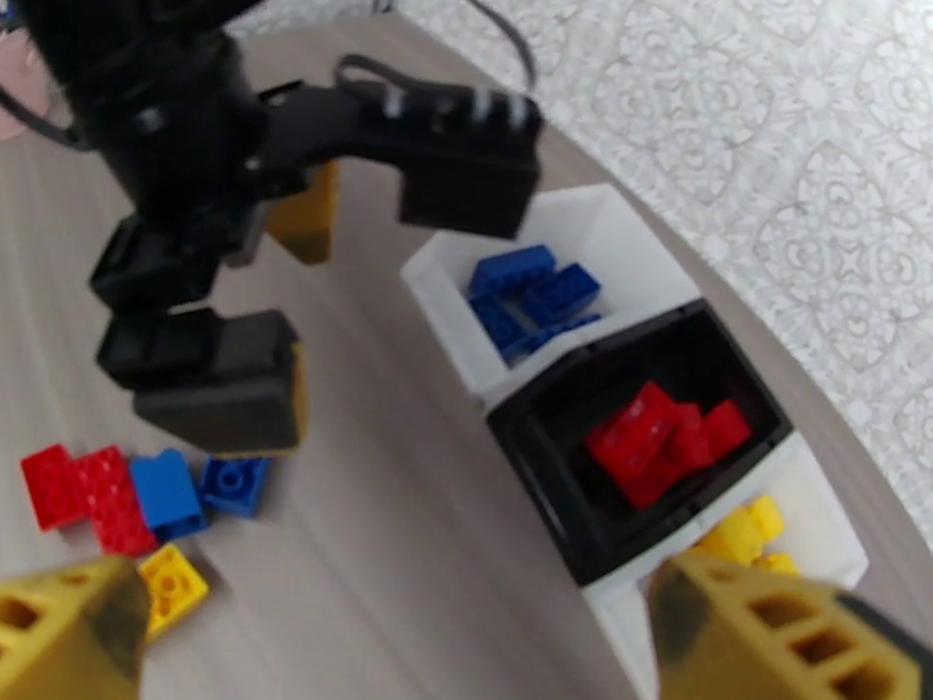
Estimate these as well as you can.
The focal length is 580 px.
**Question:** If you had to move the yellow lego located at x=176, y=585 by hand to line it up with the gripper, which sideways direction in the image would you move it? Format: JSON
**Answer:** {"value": "right"}

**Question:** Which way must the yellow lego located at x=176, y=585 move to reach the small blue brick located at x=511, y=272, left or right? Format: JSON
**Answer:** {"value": "right"}

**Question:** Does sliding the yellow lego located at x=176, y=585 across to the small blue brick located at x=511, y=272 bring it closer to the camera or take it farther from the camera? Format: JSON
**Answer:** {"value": "farther"}

